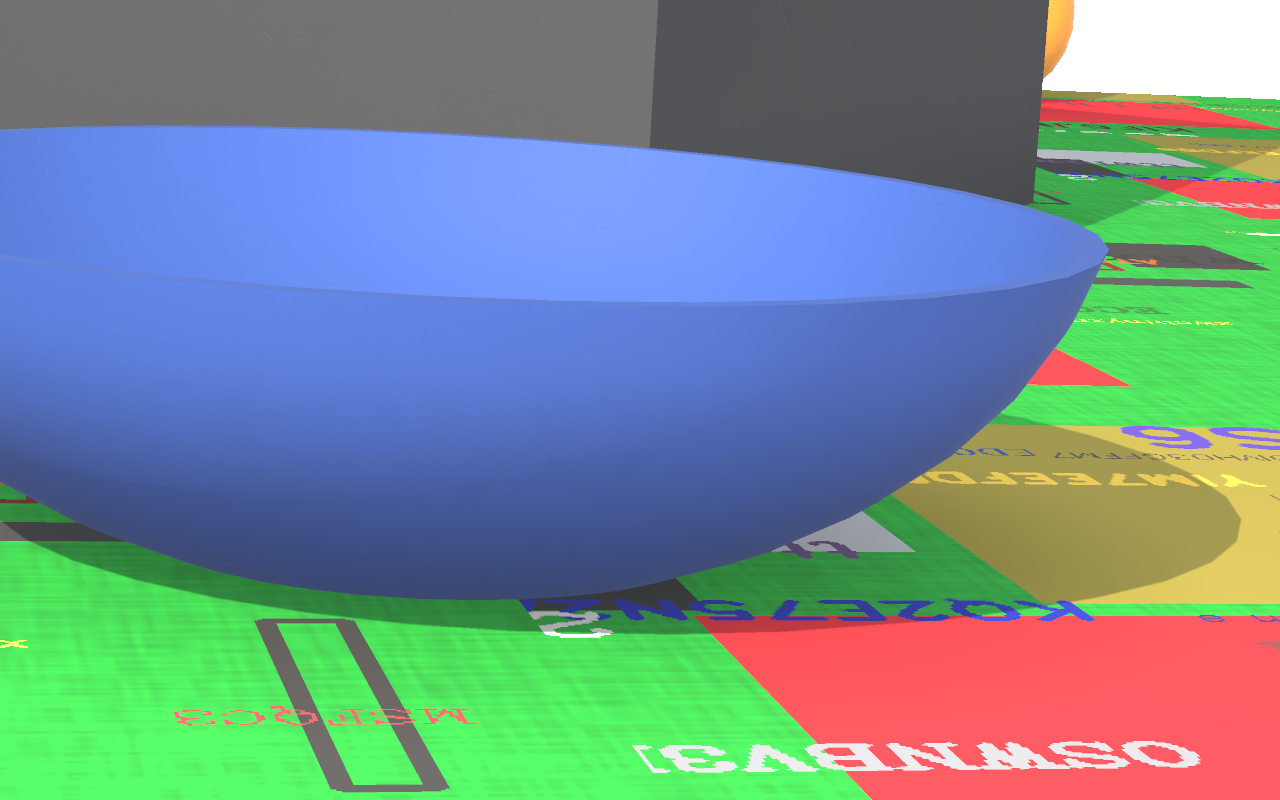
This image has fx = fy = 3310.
- Please report the distance between the lens and the bowl @ (x=494, y=390). In centimeters, please.
- 37.1 centimeters, roughly.
- Work out how far the surface at (x=917, y=303) is from the camera's viewpoint. In centimeters, please.
- Roughly 38.7 centimeters from the viewpoint.
- Depth of the surface at (x=519, y=460) from the viewer? In centimeters, please.
- Looks like 37.9 centimeters.
- Which is farther away in this picture, the surface at (x=889, y=169) or the surface at (x=202, y=712)?
- The surface at (x=889, y=169) is more distant.
- Give me the range from the camera to the surface at (x=17, y=503). In centimeters, please.
- Approximately 46.3 centimeters.
